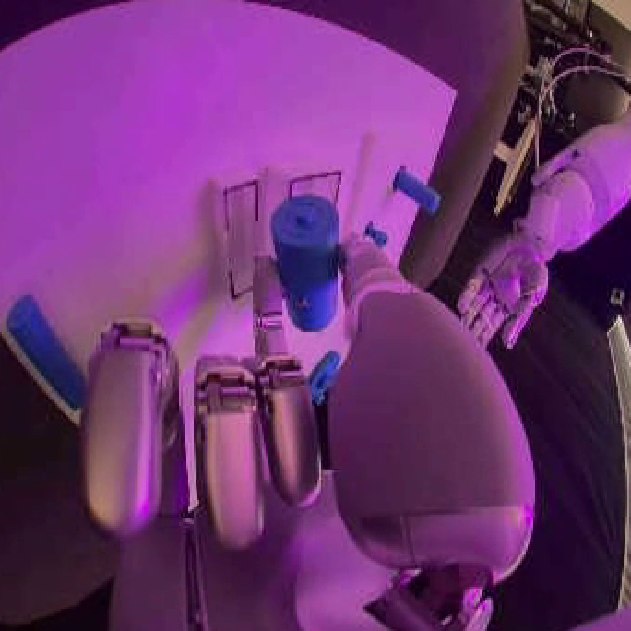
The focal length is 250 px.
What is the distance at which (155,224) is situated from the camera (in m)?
0.10

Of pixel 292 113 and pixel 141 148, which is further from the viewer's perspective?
pixel 292 113

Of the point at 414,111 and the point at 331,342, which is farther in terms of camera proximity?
the point at 331,342

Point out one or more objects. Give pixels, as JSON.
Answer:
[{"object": "blue cylindrical peg", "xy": [307, 253]}]

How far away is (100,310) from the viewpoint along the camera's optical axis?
0.306ft

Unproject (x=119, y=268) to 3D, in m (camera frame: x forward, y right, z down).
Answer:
(0.094, -0.090, -0.018)

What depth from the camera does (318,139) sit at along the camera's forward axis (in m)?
0.14

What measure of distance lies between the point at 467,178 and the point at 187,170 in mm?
522

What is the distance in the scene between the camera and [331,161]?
15.7 centimetres

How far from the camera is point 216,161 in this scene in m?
0.10

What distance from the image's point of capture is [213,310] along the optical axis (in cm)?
15.1

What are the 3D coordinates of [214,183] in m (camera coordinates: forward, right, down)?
(0.110, -0.049, -0.052)

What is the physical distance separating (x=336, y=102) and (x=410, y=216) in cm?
20.5

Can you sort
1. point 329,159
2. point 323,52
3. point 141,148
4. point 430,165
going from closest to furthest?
point 141,148 < point 323,52 < point 329,159 < point 430,165

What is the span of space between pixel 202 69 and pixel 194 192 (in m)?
0.04

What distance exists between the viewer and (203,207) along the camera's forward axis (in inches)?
4.43

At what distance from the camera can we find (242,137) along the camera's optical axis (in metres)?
0.11
